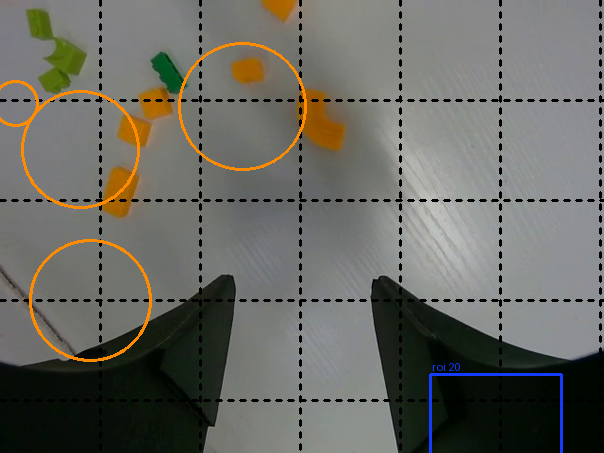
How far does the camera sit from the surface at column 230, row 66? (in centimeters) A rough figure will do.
23 cm.

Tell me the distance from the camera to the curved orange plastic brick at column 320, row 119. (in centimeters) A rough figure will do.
23 cm.

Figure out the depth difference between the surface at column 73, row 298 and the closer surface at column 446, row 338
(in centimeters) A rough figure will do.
20 cm.

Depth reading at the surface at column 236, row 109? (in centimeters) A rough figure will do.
24 cm.

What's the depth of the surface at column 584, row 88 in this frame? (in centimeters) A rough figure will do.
21 cm.

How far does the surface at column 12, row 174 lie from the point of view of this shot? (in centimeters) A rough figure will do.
27 cm.

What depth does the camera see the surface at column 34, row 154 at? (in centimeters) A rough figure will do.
26 cm.

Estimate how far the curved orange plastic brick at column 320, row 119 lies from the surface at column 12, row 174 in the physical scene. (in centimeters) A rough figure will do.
23 cm.

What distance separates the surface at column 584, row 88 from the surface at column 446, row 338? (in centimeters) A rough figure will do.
21 cm.

